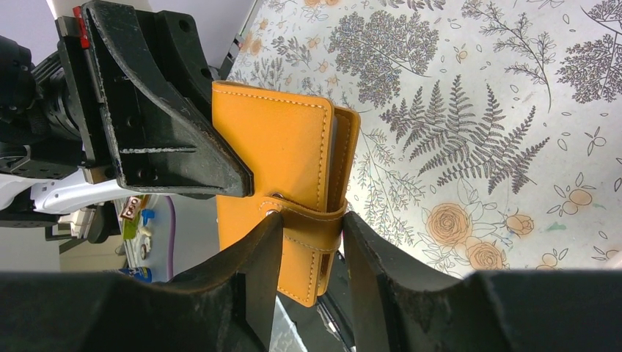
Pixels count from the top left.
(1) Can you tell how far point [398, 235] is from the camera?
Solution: Around 12.8 in.
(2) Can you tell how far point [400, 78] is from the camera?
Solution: Around 13.3 in.
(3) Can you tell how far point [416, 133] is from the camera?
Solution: Around 12.6 in.
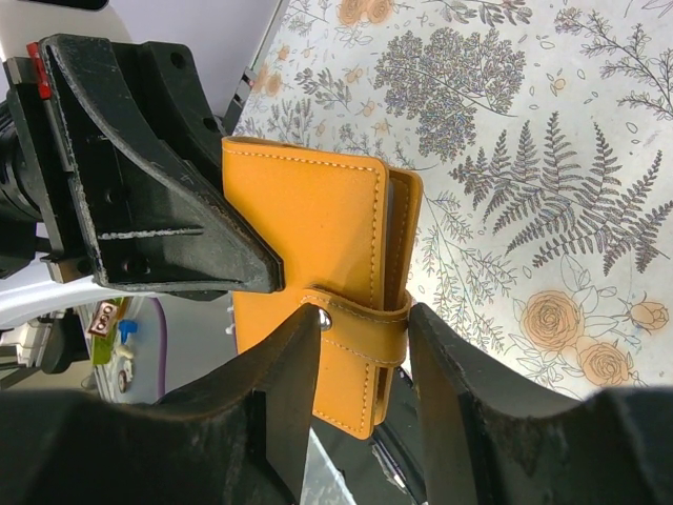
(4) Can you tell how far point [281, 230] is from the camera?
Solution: Around 6.5 in.
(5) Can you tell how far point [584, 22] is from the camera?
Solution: Around 11.4 in.
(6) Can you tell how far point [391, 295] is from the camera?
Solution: Around 6.1 in.
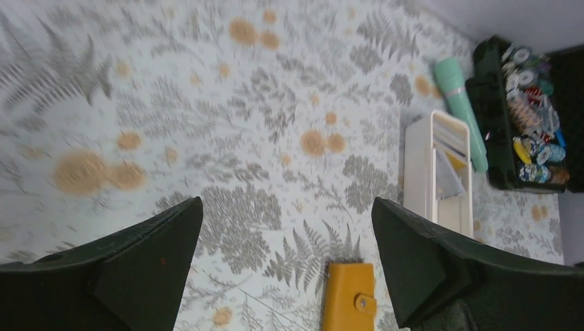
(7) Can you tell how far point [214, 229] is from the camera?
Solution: Around 13.6 in.
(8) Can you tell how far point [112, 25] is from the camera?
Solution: Around 13.0 in.
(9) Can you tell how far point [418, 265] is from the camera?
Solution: Around 3.8 in.
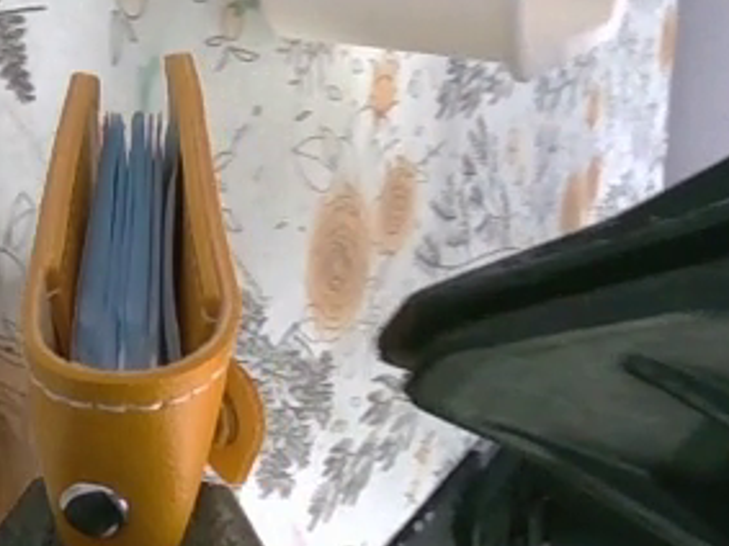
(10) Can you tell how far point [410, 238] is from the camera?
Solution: Around 14.5 in.
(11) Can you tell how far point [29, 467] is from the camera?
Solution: Around 7.8 in.
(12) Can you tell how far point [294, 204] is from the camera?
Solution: Around 11.3 in.
